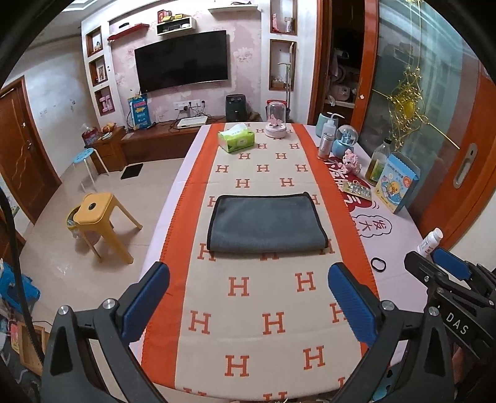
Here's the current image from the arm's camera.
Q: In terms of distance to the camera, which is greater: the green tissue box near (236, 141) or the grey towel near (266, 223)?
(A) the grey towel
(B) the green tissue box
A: (B)
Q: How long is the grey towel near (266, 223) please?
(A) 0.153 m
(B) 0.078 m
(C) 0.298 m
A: (C)
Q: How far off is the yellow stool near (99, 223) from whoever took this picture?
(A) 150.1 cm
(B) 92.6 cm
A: (B)
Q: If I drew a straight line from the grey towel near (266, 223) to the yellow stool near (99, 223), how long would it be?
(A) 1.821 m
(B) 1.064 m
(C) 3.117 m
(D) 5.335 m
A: (B)
